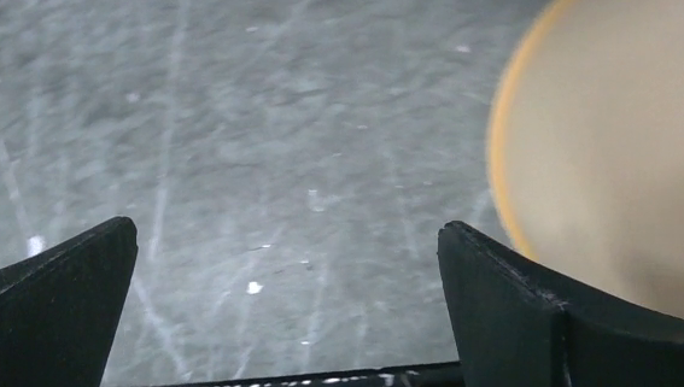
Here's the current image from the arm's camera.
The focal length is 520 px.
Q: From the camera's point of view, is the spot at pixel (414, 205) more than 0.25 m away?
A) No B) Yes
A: B) Yes
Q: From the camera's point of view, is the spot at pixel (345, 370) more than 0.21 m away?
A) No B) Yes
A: B) Yes
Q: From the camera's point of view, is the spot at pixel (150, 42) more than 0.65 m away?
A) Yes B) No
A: B) No
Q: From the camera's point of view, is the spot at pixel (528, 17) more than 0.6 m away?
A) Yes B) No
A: B) No
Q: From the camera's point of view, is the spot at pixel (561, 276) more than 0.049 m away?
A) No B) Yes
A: B) Yes
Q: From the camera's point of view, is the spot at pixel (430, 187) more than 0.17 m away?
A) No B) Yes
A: B) Yes
